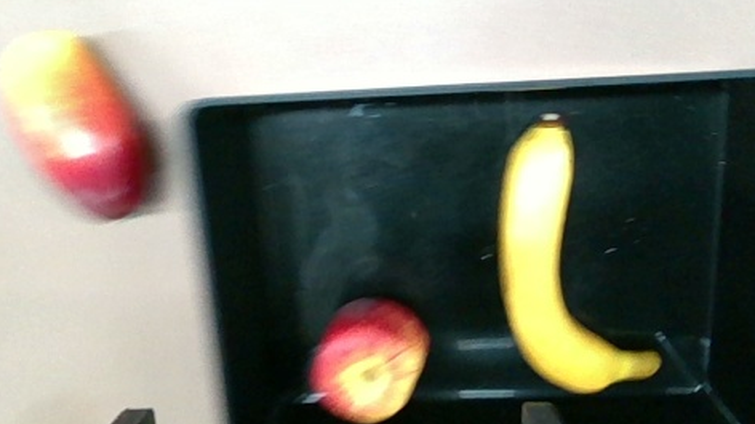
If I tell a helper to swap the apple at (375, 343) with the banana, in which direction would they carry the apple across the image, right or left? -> Right.
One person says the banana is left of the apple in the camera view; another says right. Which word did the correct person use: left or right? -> Right.
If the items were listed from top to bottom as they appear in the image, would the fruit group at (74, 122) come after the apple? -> No.
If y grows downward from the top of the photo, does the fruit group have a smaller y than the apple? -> Yes.
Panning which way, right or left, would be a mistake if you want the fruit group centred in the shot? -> Right.
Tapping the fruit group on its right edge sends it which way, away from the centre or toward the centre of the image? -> Away from the centre.
